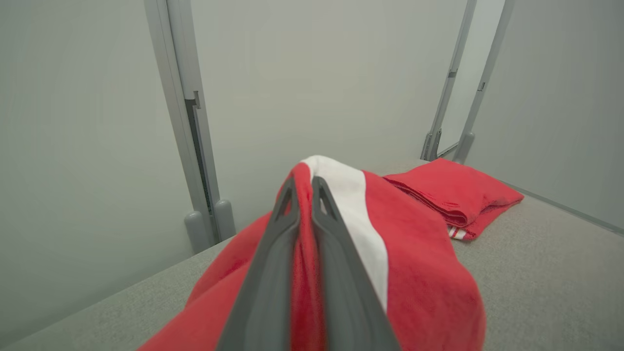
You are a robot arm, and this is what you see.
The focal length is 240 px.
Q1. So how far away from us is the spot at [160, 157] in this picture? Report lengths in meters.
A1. 0.45 meters

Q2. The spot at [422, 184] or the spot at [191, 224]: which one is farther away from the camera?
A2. the spot at [191, 224]

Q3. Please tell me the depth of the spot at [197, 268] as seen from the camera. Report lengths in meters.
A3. 0.29 meters

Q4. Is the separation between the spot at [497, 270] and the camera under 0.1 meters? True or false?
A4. false

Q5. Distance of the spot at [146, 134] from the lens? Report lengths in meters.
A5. 0.42 meters

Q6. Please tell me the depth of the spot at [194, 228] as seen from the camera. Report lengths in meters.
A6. 0.55 meters

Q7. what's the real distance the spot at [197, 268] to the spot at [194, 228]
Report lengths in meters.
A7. 0.29 meters

